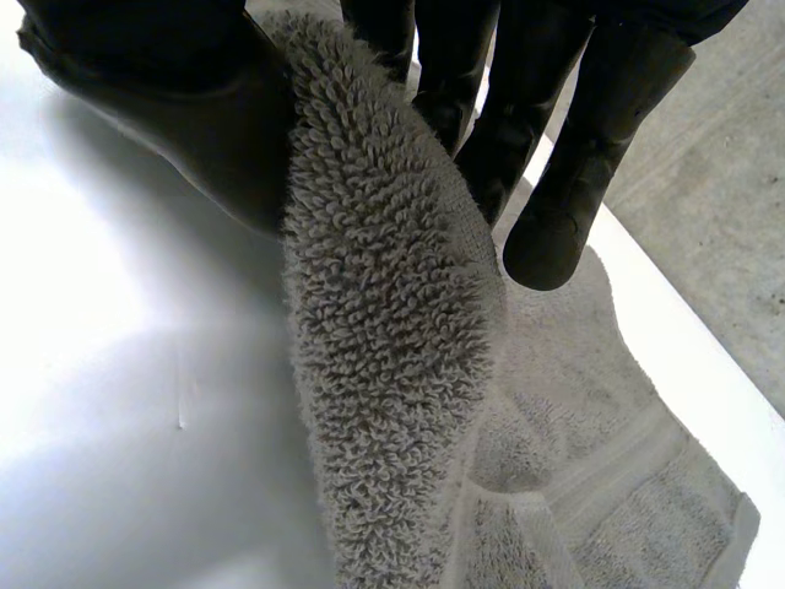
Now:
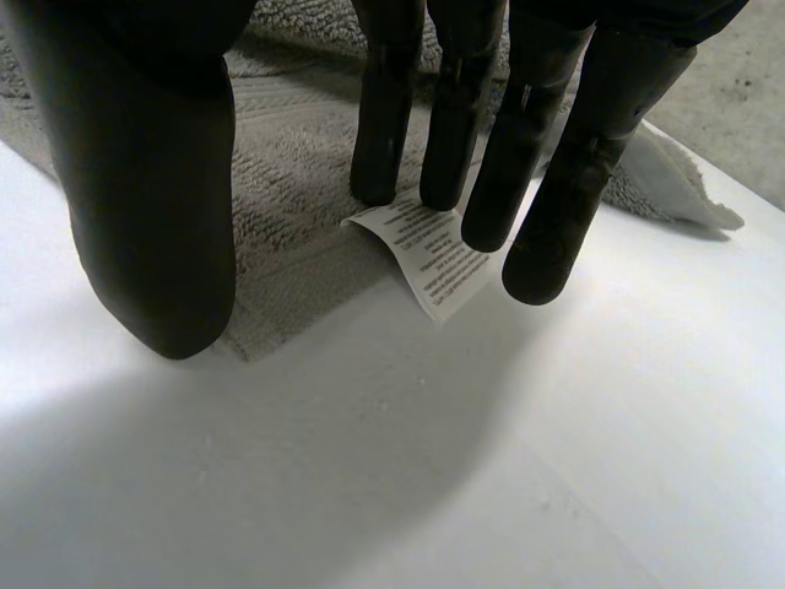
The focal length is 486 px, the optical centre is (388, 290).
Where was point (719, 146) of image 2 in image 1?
[744, 345]
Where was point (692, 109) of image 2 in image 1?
[727, 305]
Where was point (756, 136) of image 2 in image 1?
[779, 349]
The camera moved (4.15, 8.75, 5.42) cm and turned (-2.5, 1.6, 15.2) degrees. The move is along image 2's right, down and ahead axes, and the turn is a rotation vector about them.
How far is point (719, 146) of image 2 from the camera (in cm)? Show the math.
In image 1: (744, 345)
Lens distortion: small
Corrected for the turn = (744, 345) rotated by (2.5, -1.6, -15.2) degrees = (723, 232)
Parallax in y = 232 - 146 = 86 px
Pixels from centre = 232 - 290 = -58 px
Depth = (focal length * move down - pixels from centre * move ahead) / parallax = (486 * 8.75 - (-58) * 5.42) / 86 = (4252.5 - (-314.36)) / 86 = 4566.86 / 86 = 53.1 cm
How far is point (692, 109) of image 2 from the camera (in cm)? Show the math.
In image 1: (727, 305)
Lens distortion: small
Corrected for the turn = (727, 305) rotated by (2.5, -1.6, -15.2) degrees = (698, 198)
Parallax in y = 198 - 109 = 89 px
Pixels from centre = 198 - 290 = -92 px
Depth = (focal length * move down - pixels from centre * move ahead) / parallax = (486 * 8.75 - (-92) * 5.42) / 89 = (4252.5 - (-498.64)) / 89 = 4751.14 / 89 = 53.4 cm
